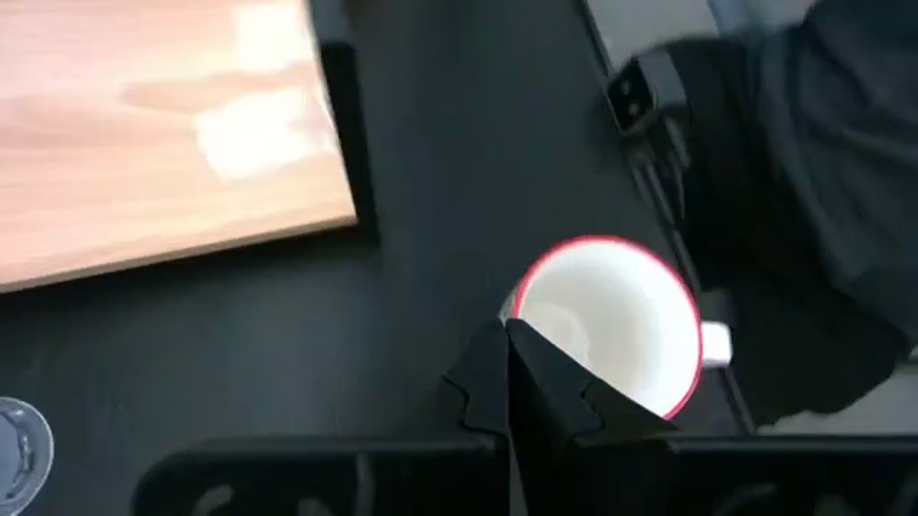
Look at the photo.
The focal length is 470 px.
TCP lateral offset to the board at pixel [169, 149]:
17 centimeters left.
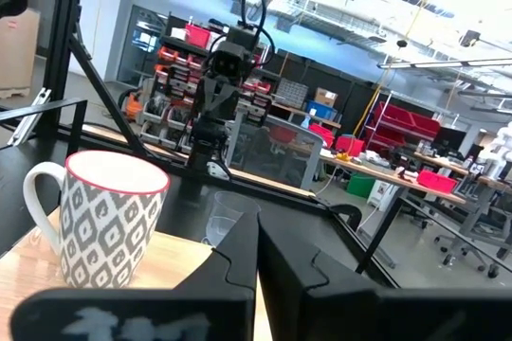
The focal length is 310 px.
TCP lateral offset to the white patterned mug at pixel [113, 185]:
9 centimeters left.
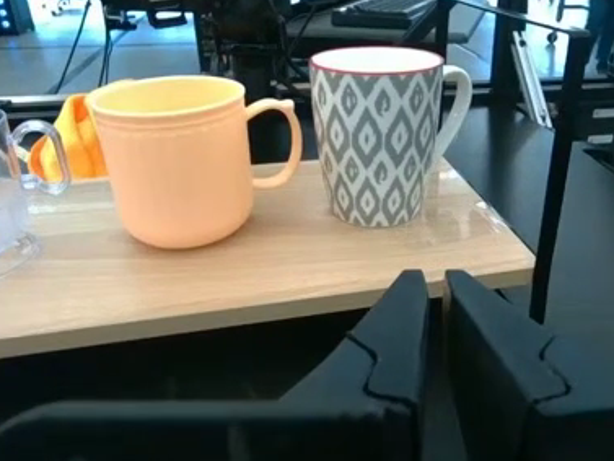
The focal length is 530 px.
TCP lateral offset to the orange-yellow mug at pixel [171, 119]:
13 centimeters left.
